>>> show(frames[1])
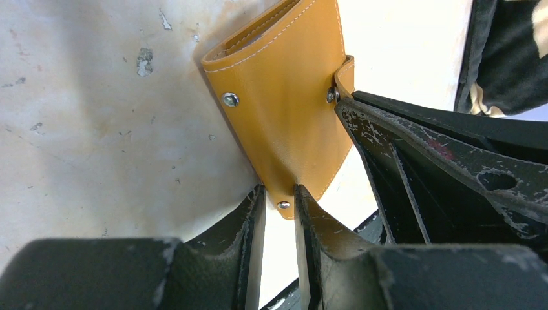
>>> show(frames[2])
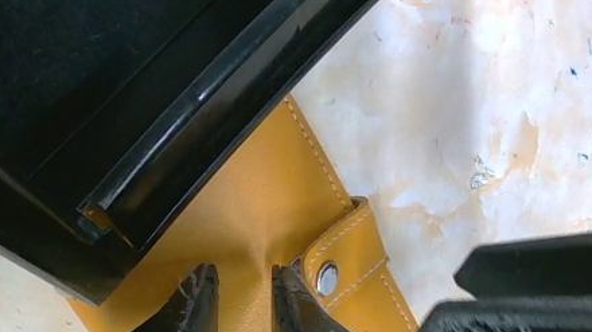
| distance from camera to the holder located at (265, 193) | 15.6 cm |
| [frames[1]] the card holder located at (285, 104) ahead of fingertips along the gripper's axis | 1.4 cm |
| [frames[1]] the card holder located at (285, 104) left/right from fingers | Right: 0.3 cm |
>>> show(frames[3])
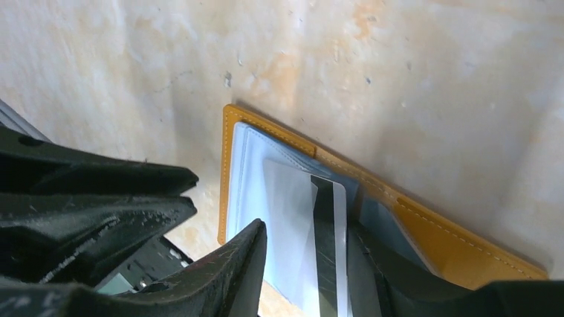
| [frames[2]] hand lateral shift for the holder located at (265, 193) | Right: 0.7 cm |
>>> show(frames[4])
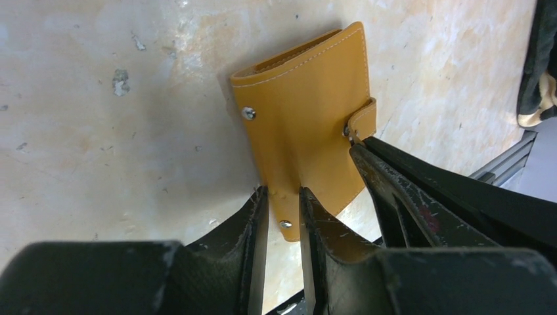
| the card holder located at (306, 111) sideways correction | Right: 1.1 cm |
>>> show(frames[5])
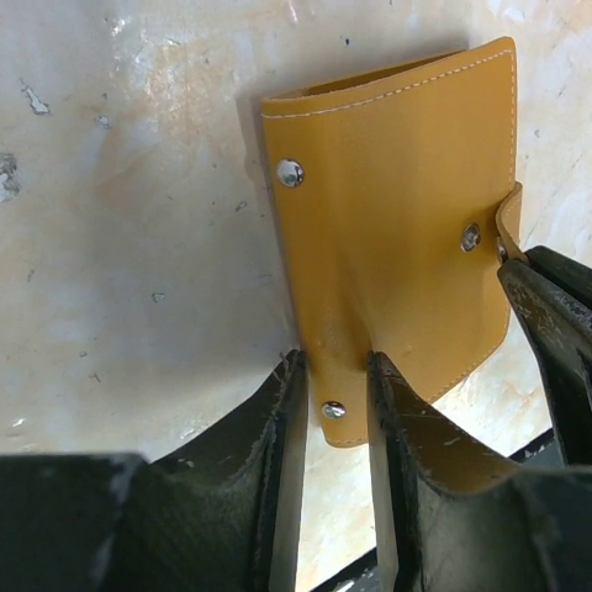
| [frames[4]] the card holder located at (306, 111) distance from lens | 13.6 cm |
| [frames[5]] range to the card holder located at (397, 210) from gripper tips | 4.6 cm |
